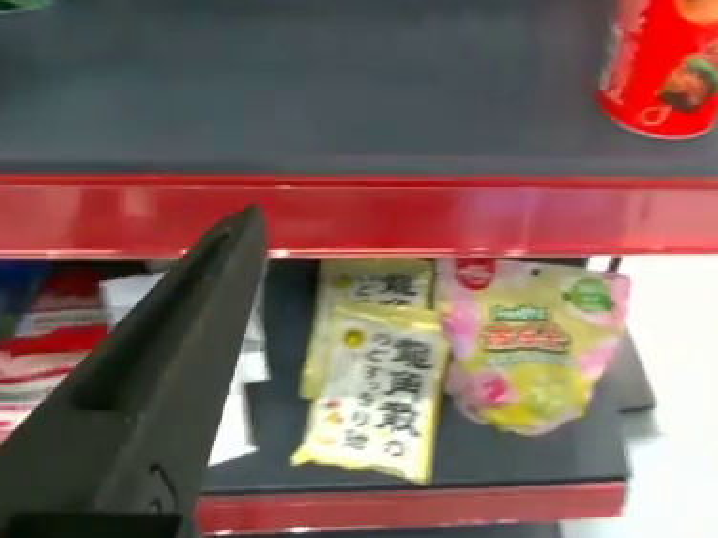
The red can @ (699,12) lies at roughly 243 millimetres from the camera.
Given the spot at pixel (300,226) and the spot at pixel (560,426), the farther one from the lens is the spot at pixel (560,426).
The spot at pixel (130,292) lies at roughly 710 millimetres from the camera.
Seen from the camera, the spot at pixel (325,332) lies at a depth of 712 millimetres.
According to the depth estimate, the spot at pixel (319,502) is 629 millimetres from the camera.
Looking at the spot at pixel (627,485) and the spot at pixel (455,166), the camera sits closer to the spot at pixel (455,166).
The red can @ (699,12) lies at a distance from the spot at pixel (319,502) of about 539 millimetres.
